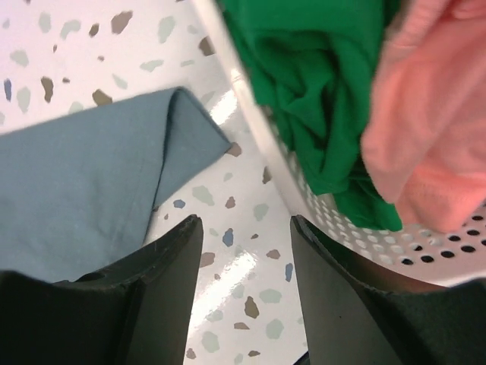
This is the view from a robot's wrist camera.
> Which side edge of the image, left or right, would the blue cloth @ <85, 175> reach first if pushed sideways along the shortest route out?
left
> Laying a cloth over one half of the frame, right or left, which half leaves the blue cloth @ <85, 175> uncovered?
right
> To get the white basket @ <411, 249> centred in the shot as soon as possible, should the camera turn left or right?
right
